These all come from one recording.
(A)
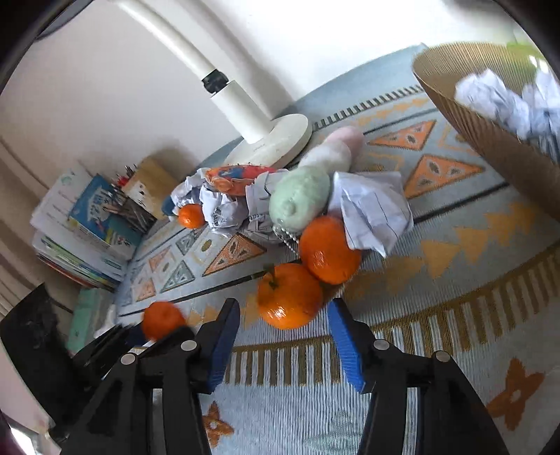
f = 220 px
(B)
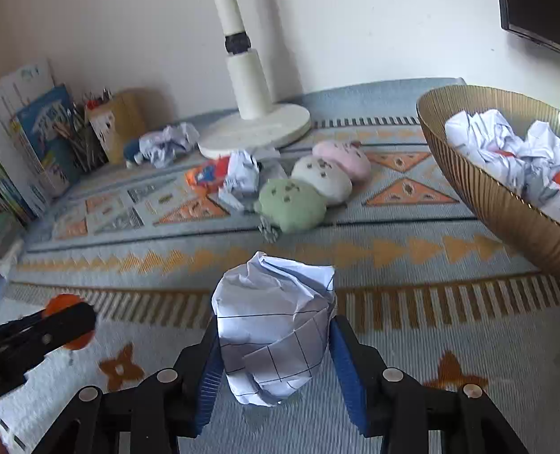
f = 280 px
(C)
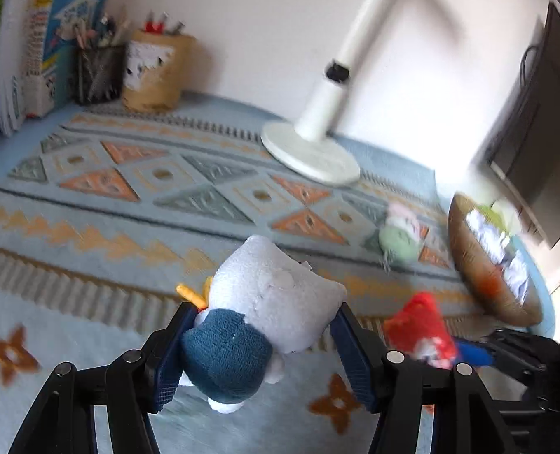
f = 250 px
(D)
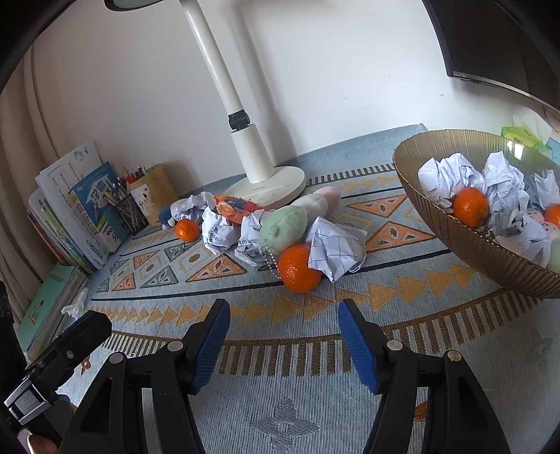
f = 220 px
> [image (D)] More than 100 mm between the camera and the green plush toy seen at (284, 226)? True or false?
true
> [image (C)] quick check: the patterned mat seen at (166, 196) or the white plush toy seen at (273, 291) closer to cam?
The white plush toy is in front.
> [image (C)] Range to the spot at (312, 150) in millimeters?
I'd say 346 mm.
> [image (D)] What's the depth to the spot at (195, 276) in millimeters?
Somewhere near 248 mm.
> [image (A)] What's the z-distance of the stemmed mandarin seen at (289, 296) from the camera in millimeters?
Estimated at 112 mm.
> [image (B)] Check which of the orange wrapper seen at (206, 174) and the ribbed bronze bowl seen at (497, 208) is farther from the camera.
the orange wrapper
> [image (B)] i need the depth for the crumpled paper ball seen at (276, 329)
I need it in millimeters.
Looks like 99 mm.
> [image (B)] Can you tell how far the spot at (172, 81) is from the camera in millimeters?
The camera is 415 mm from the spot at (172, 81).
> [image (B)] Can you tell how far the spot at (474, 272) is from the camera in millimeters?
The spot at (474, 272) sits about 147 mm away.
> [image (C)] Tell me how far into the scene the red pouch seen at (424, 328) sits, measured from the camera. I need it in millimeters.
I'd estimate 144 mm.
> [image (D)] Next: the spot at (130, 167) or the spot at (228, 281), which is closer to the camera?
That's the spot at (228, 281).
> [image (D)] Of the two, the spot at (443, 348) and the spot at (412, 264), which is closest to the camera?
Looks like the spot at (443, 348).
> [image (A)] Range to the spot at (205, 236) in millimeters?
262 mm or so.
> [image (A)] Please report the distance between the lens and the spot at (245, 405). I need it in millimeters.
Depth: 119 mm.
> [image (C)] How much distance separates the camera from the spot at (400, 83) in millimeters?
The depth is 380 mm.
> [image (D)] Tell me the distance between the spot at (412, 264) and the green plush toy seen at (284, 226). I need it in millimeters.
It comes to 116 mm.
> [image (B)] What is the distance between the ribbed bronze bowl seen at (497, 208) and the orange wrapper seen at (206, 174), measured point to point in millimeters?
Best guess: 235 mm.
